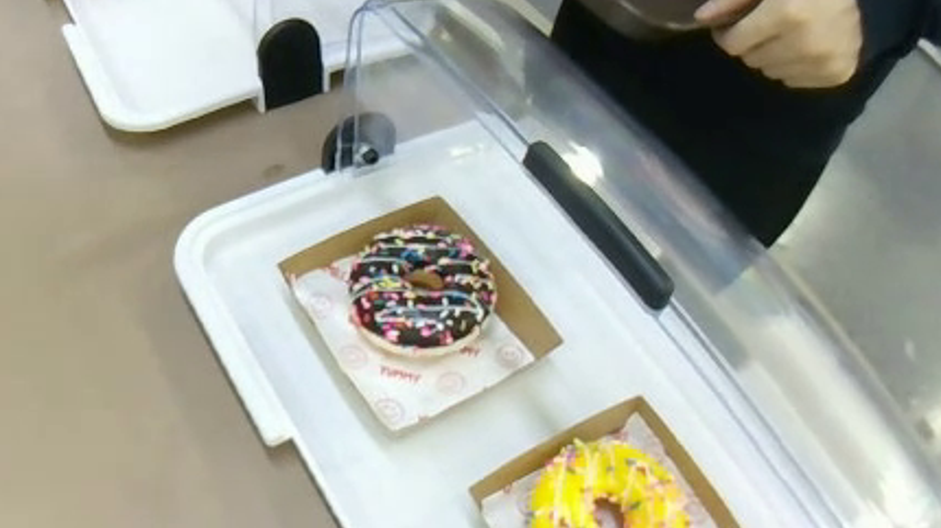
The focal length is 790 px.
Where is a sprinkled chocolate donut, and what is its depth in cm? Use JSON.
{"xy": [421, 283], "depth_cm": 49.3}
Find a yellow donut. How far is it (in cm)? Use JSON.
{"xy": [611, 472], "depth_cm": 43.1}
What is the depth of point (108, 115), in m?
0.586
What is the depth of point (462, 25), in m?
0.419
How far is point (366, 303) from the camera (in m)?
0.489
